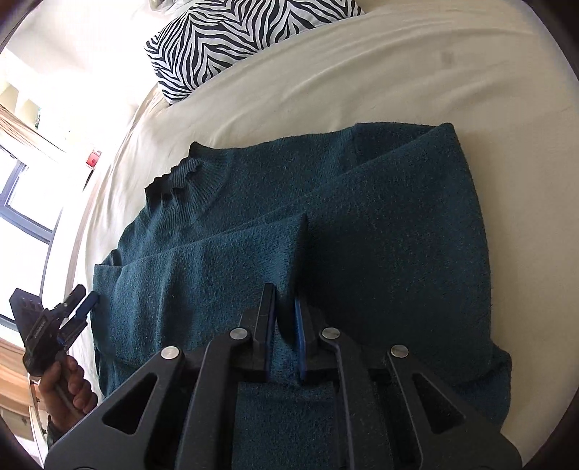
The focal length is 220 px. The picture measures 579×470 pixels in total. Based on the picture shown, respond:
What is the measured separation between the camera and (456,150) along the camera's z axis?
0.348ft

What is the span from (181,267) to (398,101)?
0.24 meters

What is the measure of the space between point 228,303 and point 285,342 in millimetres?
53

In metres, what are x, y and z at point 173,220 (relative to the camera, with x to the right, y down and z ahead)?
(-0.123, -0.018, 0.229)

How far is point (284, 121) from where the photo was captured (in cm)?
20.5

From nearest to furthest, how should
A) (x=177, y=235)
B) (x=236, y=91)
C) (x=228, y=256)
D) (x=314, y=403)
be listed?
1. (x=314, y=403)
2. (x=228, y=256)
3. (x=177, y=235)
4. (x=236, y=91)

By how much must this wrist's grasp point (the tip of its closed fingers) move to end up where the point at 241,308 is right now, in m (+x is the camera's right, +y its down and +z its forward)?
(-0.029, 0.011, 0.015)

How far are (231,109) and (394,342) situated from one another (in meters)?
0.32

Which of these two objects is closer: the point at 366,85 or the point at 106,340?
the point at 366,85

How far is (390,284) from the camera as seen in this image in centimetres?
11.0

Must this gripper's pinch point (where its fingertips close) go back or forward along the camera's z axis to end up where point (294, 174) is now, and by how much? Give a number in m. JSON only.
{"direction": "forward", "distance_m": 0.044}

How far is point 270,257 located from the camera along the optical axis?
14.4 centimetres

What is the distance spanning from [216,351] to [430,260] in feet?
0.35

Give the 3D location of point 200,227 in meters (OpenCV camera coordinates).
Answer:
(-0.079, -0.009, 0.204)

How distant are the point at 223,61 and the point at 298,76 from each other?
354 mm

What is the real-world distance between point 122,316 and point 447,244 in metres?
0.33

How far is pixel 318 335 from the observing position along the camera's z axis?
80 mm

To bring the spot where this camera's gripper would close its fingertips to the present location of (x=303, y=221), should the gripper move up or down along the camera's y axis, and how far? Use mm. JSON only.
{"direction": "up", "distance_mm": 46}

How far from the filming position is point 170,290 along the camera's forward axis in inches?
7.08

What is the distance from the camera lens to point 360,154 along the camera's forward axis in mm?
144

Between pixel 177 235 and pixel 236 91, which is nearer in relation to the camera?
pixel 177 235

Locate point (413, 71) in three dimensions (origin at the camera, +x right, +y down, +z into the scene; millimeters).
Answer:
(127, -164, 152)

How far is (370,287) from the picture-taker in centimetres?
11.5

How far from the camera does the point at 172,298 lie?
0.579 feet

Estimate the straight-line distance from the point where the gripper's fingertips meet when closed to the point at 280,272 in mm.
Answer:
17

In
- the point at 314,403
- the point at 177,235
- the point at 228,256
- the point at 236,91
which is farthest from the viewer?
the point at 236,91
